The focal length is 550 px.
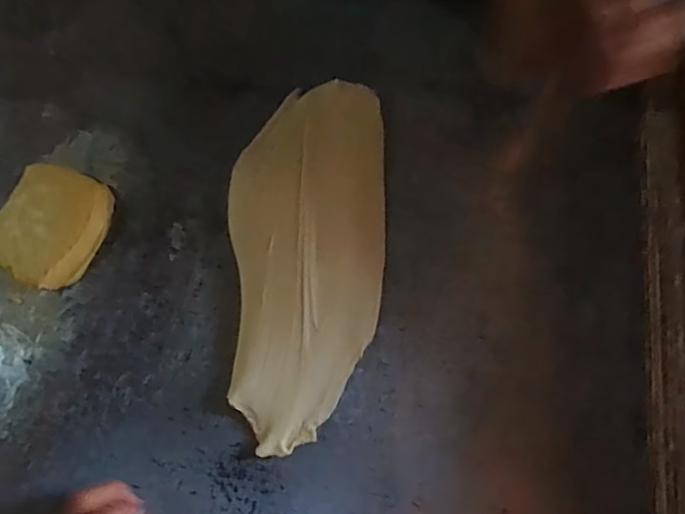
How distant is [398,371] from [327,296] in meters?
0.087

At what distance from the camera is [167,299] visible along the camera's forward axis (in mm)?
472

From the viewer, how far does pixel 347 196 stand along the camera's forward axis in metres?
0.500

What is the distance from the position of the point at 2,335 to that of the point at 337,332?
0.286m

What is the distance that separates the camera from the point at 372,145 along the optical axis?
524mm

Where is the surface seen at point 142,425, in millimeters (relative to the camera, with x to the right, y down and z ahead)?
(-166, 139, 437)

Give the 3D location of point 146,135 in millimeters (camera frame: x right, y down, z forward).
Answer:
(-189, -114, 522)

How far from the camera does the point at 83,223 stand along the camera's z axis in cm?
46.6

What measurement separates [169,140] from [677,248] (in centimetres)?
45.4

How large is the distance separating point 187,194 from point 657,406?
1.445ft

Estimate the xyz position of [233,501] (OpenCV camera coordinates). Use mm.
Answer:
(-88, 196, 426)

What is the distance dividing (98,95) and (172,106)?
76 mm

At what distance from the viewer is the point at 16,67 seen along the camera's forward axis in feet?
1.747

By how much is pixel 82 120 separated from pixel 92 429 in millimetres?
293

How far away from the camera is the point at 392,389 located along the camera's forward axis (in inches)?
18.09

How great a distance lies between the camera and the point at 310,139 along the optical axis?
504 millimetres

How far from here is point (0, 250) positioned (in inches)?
18.17

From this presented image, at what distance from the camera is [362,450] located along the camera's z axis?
0.445m
